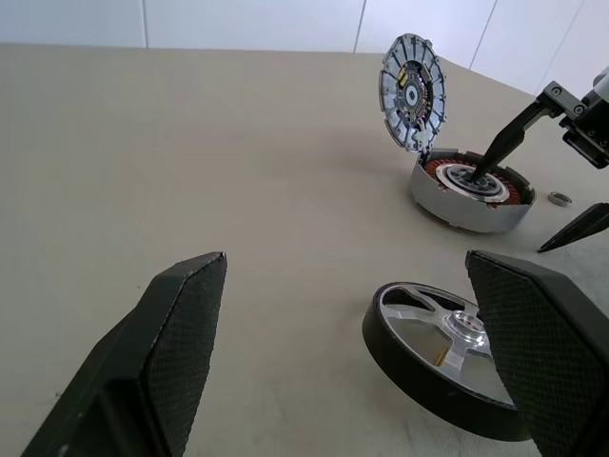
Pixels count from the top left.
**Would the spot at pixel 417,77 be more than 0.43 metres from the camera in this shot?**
no

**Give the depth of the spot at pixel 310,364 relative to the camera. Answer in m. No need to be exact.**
roughly 0.17 metres

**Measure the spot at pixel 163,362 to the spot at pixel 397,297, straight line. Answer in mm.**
roughly 150 millimetres

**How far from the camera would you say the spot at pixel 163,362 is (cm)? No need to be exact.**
roughly 6 centimetres

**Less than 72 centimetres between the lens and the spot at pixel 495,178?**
yes

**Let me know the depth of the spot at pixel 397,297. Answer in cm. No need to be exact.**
roughly 19 centimetres

